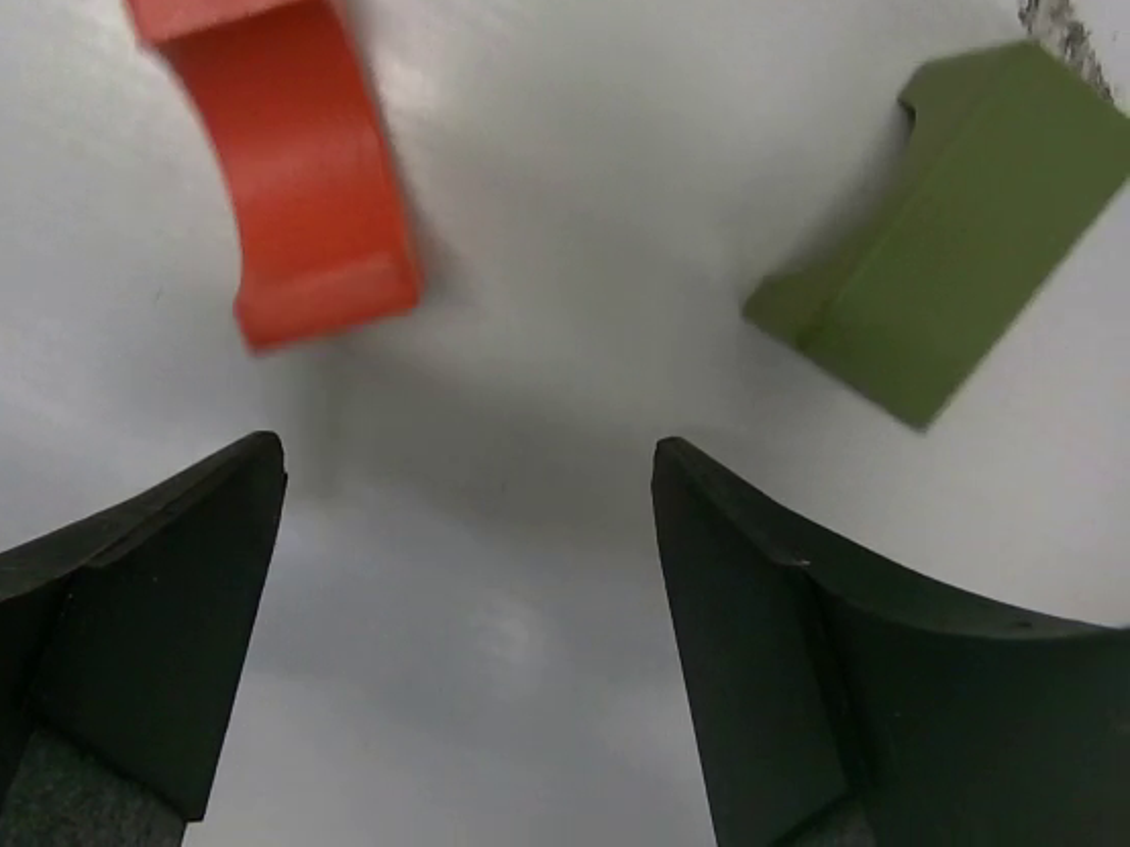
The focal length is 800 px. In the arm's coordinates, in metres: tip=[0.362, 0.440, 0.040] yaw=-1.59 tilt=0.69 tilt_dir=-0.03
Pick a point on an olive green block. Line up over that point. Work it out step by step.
Olive green block: pixel (1014, 162)
Where the gripper would land: (466, 430)
Offset right in the picture: about 0.089 m
Offset up in the picture: about 0.053 m
Picture right, in the arm's axes = (cos(yaw), sin(yaw)) = (cos(-1.59), sin(-1.59)) = (-0.019, -1.000)
Picture up, in the arm's axes = (-sin(yaw), cos(yaw)) = (1.000, -0.019)
Move = offset right * picture right + offset up * picture up = 0.089 * (-0.019, -1.000) + 0.053 * (1.000, -0.019) = (0.051, -0.090) m
New position = tip + move = (0.362, 0.440) + (0.051, -0.090) = (0.413, 0.350) m
Length of the move = sqrt(0.051^2 + (-0.090)^2) = 0.103 m
Lined up already (within 0.02 m)? 0.103 >= 0.02, so no
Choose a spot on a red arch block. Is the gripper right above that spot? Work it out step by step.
Red arch block: pixel (247, 29)
Where the gripper would land: (466, 430)
Offset right in the picture: about -0.032 m
Offset up in the picture: about 0.072 m
Picture right, in the arm's axes = (cos(yaw), sin(yaw)) = (cos(-1.59), sin(-1.59)) = (-0.019, -1.000)
Picture up, in the arm's axes = (-sin(yaw), cos(yaw)) = (1.000, -0.019)
Move = offset right * picture right + offset up * picture up = -0.032 * (-0.019, -1.000) + 0.072 * (1.000, -0.019) = (0.073, 0.031) m
New position = tip + move = (0.362, 0.440) + (0.073, 0.031) = (0.435, 0.471) m
Length of the move = sqrt(0.073^2 + 0.031^2) = 0.079 m
Lined up (within 0.02 m)? 0.079 >= 0.02, so no
